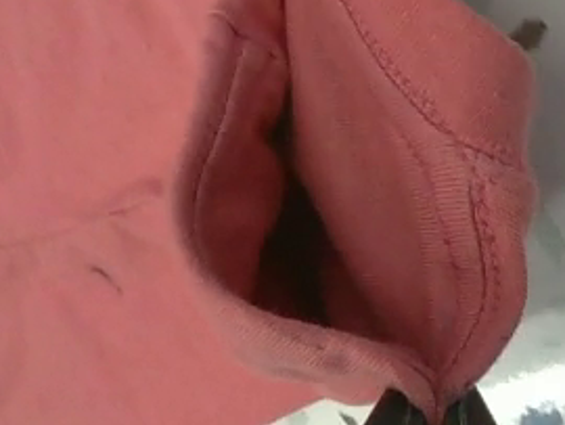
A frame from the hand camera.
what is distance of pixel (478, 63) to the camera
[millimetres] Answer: Estimated at 157 millimetres.
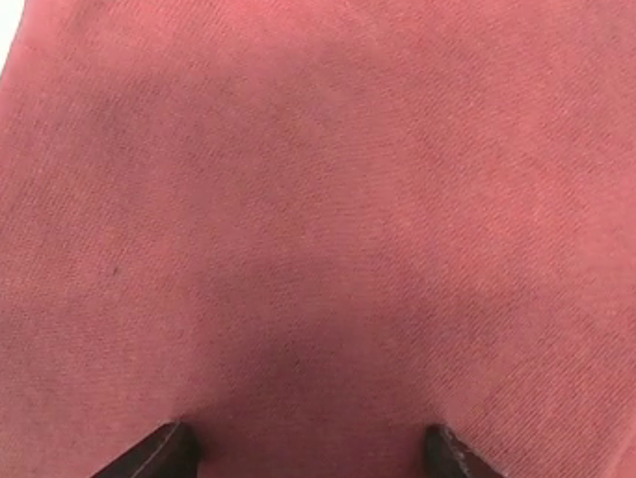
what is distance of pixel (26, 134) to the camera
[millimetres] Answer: Estimated at 135 millimetres.
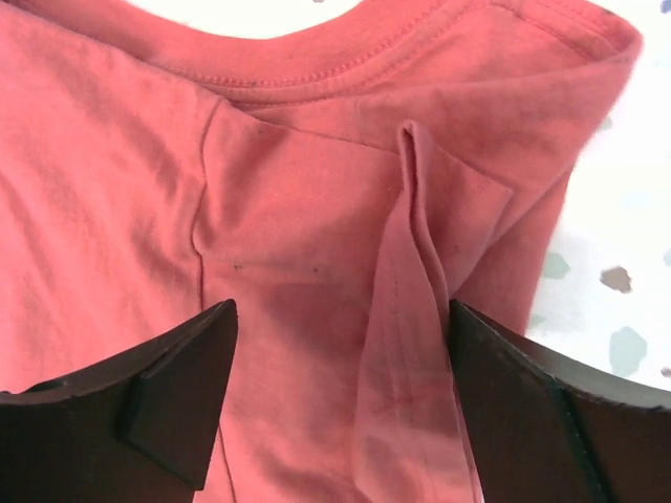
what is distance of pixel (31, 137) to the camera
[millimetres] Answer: Estimated at 172 millimetres.
